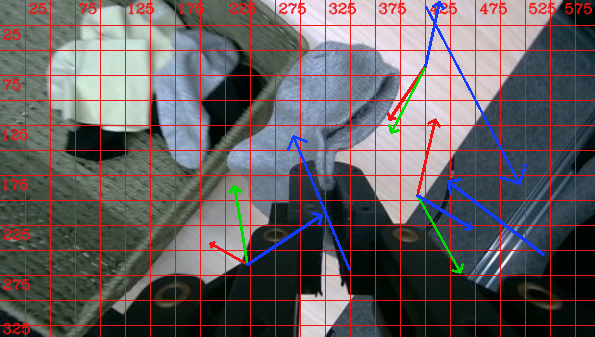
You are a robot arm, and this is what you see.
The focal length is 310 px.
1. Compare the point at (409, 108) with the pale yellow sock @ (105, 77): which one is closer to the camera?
pale yellow sock @ (105, 77)
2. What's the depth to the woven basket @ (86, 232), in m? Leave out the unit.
0.305
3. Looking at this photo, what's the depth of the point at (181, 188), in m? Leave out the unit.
0.311
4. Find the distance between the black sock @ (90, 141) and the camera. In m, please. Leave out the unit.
0.272
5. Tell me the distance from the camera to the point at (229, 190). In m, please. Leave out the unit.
0.320
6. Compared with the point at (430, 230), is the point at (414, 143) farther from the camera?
Nope.
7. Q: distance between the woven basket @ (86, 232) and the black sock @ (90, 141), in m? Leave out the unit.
0.098
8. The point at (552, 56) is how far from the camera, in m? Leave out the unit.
1.036
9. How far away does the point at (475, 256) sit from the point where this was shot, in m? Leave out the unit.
1.031
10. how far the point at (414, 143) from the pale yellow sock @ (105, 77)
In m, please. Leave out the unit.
0.314
